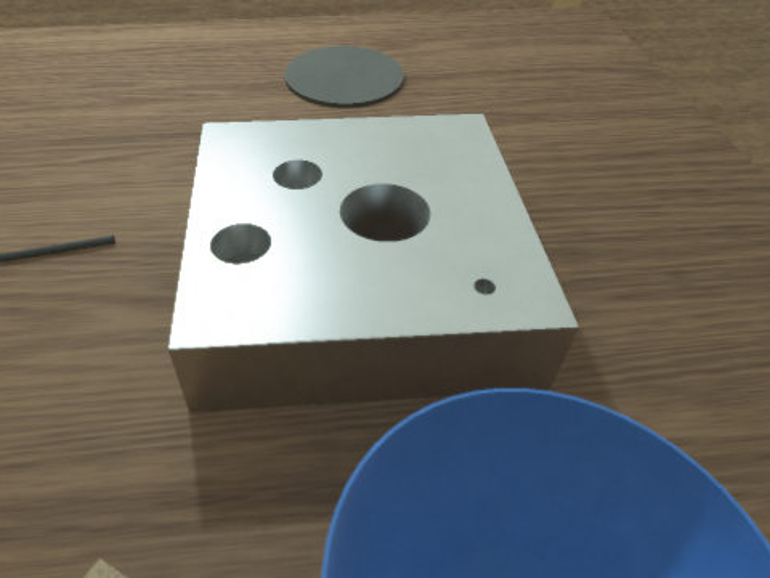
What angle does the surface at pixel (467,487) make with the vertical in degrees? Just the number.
40
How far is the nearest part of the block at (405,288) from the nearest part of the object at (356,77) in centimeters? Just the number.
9.4
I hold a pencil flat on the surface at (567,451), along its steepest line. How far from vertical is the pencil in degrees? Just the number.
25
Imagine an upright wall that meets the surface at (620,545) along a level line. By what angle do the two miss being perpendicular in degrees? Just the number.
47
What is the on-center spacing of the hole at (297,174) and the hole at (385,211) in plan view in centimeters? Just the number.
5.5
